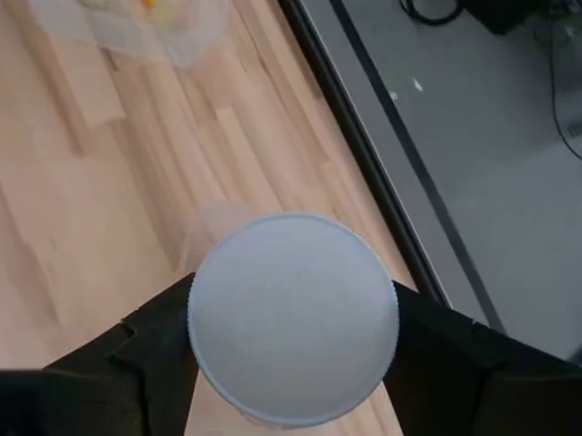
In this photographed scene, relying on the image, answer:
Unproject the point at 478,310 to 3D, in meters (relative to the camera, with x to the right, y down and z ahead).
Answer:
(0.839, 0.419, 1.862)

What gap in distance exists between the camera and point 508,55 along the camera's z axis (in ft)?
8.02

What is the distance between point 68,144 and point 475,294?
189.1 cm

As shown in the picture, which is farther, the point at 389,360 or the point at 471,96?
the point at 471,96

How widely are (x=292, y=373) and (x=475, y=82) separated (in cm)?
250.4

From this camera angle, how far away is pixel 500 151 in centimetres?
220.1

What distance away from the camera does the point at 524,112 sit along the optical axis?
7.807ft

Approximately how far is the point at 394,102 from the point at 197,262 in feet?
5.74

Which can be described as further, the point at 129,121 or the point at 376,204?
the point at 376,204

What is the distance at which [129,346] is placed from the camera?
0.203ft

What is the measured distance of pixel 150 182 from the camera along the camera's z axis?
39.9 centimetres

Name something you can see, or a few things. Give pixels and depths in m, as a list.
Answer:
- white cap (290, 317): 0.081 m

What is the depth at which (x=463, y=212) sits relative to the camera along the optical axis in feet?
6.47

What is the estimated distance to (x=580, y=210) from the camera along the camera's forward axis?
239.8cm

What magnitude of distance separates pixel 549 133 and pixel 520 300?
107.4 cm

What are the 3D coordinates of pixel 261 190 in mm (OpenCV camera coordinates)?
(-35, -31, 455)

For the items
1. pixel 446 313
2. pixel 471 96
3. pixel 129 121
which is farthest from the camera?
pixel 471 96

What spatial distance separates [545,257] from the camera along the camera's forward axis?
216.0cm
